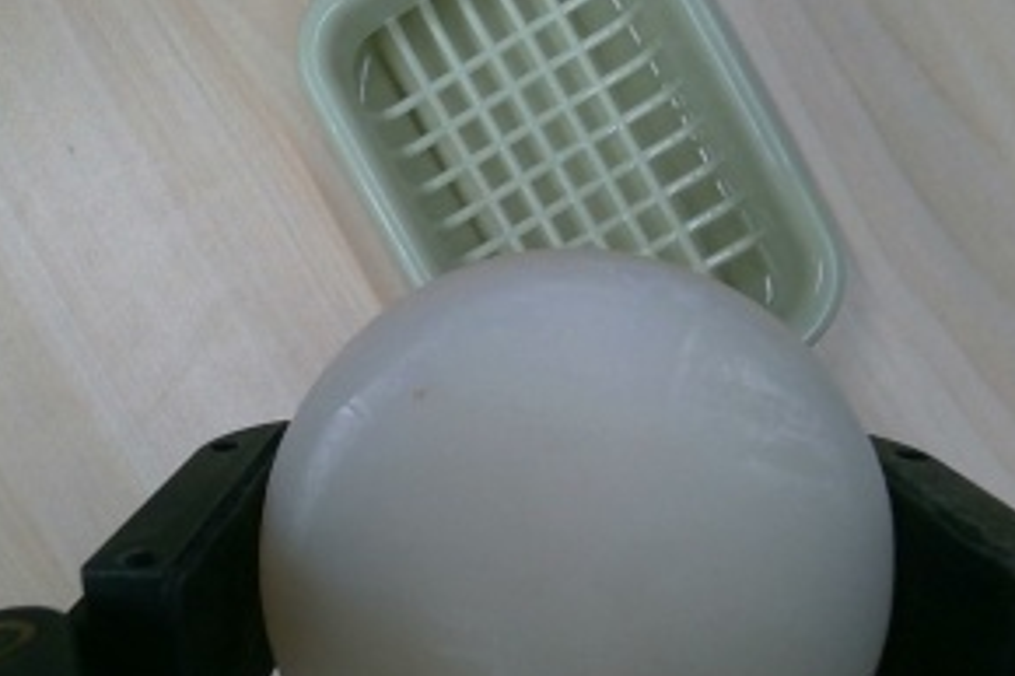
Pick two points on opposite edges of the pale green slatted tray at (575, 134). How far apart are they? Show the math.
Real size ≈ 10.8 cm
Edges: (311, 103), (807, 174)
Size in pixels = √((807 - 311)² + (174 - 103)²) = 501 px
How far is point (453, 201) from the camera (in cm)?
18.2
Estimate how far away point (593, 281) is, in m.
0.074
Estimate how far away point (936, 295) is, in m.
0.192
